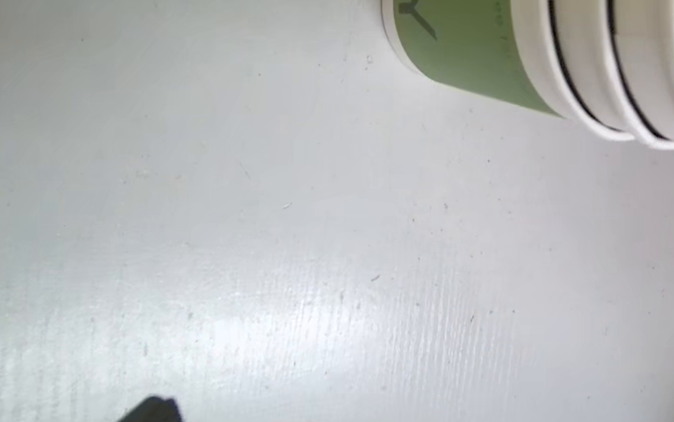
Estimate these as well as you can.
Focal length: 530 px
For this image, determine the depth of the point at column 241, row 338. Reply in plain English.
0.240 m.
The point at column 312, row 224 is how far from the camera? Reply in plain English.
I'd estimate 0.240 m.
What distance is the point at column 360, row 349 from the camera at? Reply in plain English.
Estimated at 0.268 m.
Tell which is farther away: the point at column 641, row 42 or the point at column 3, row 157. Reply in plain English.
The point at column 3, row 157 is more distant.
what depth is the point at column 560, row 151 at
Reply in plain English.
The depth is 0.298 m.
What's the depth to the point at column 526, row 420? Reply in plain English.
It's about 0.338 m away.
